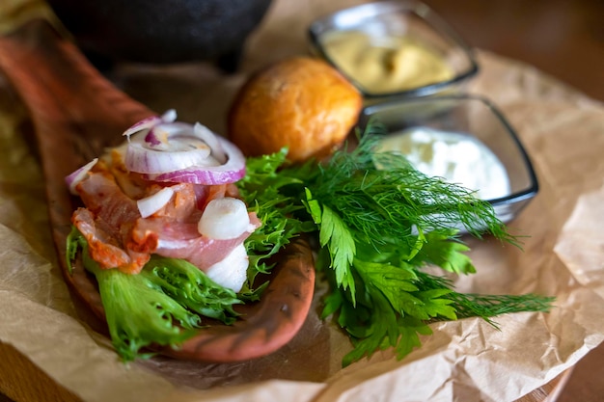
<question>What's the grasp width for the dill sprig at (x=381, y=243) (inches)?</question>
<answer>3.4 inches</answer>
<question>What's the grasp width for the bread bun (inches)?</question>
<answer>2.6 inches</answer>
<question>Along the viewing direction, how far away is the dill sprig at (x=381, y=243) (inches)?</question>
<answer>15.3 inches</answer>
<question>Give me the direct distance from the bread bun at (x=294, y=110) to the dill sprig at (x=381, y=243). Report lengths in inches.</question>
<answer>3.5 inches</answer>
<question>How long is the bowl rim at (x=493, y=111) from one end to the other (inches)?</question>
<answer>3.6 inches</answer>
